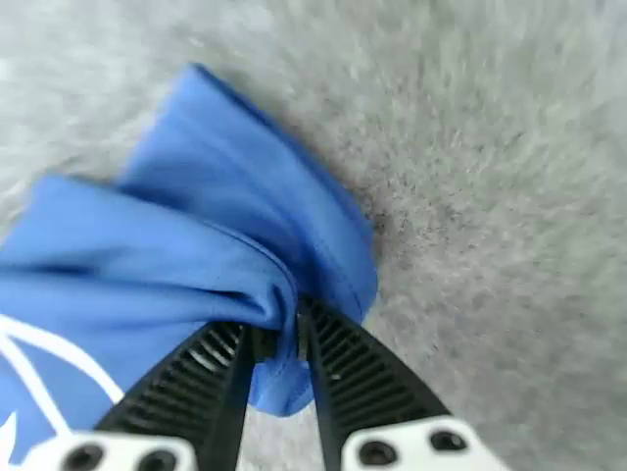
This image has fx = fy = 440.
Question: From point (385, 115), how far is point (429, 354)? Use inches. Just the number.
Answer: 3.2

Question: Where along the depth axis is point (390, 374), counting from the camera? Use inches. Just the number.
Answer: 3.6

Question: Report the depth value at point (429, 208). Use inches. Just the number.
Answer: 5.7

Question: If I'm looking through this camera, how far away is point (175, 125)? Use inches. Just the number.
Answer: 5.3

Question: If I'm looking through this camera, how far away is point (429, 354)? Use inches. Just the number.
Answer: 6.0

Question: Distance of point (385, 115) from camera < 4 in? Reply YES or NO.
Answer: NO

